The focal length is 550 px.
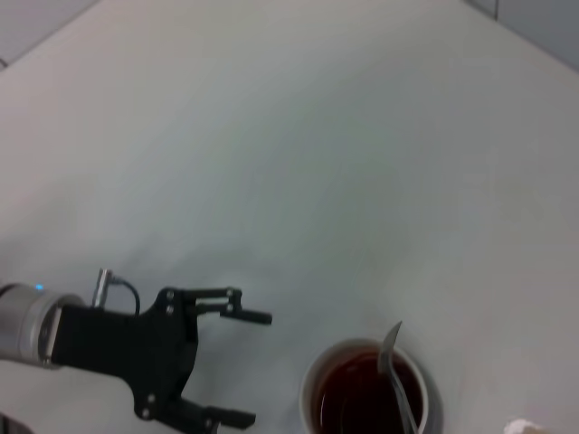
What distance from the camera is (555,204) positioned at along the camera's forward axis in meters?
0.438

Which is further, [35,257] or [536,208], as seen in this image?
[35,257]

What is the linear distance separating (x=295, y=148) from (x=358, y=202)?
0.089 meters

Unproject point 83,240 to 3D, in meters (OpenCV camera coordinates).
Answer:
(-0.208, 0.021, 0.541)

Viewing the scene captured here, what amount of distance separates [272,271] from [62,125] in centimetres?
31.9

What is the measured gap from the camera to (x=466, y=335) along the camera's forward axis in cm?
41.1

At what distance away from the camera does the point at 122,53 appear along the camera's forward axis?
0.647 metres

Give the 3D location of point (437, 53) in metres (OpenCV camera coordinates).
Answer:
(0.137, -0.159, 0.533)

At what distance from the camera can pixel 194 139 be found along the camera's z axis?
0.563m

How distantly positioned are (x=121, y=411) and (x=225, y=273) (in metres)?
0.140

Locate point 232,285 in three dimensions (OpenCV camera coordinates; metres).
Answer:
(-0.056, 0.059, 0.479)

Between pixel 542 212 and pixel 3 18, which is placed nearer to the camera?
pixel 542 212

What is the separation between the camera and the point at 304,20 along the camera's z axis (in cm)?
59.8

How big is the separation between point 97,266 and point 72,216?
6.9 cm

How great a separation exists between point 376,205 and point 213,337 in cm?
17.9

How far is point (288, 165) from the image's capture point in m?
0.519

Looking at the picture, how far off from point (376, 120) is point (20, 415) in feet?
1.347

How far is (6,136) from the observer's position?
633mm

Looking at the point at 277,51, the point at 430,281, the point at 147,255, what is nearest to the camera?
the point at 430,281

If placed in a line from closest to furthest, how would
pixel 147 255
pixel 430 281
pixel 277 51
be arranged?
1. pixel 430 281
2. pixel 147 255
3. pixel 277 51

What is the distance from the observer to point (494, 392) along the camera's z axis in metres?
0.390

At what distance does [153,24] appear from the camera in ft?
2.153

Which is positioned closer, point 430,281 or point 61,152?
point 430,281
